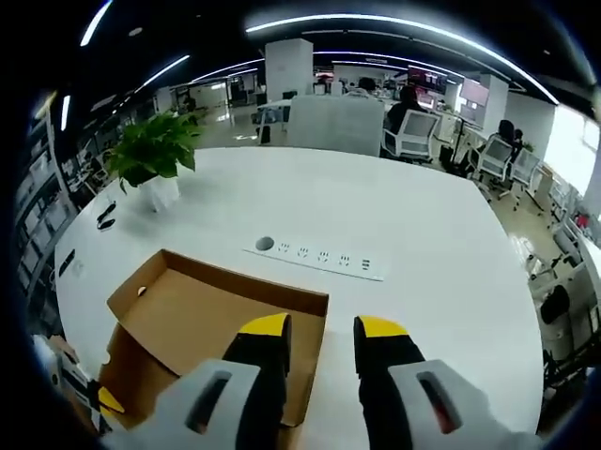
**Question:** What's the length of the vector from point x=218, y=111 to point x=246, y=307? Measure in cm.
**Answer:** around 619.0 centimeters

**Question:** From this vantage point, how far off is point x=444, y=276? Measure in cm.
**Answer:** around 33.8 centimeters

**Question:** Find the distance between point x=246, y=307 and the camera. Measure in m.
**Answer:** around 0.237 meters

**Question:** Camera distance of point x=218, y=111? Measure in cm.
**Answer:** around 448.3 centimeters

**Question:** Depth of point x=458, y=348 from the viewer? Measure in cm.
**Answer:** around 22.2 centimeters

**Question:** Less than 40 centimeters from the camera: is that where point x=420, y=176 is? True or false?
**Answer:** false

